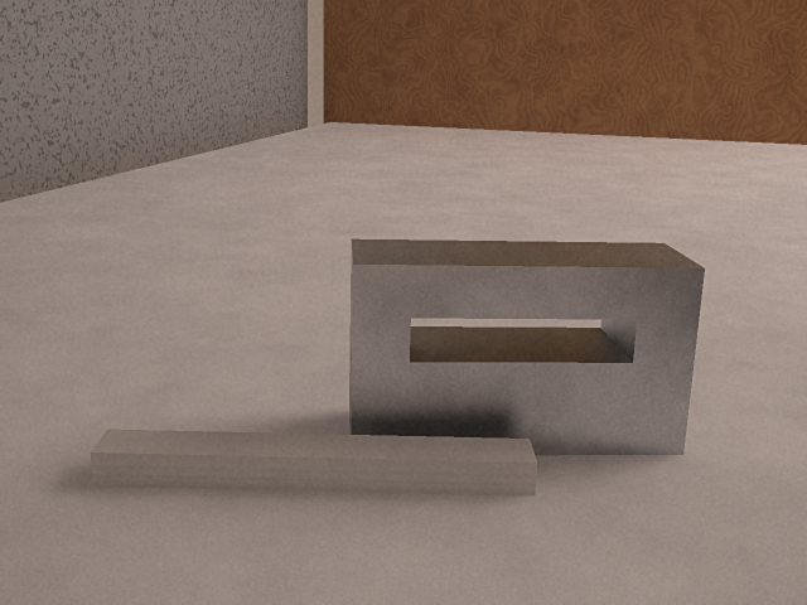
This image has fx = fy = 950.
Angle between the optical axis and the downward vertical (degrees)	75°
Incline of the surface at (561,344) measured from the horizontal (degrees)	0°
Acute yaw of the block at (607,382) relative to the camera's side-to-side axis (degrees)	4°
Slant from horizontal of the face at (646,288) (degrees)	90°
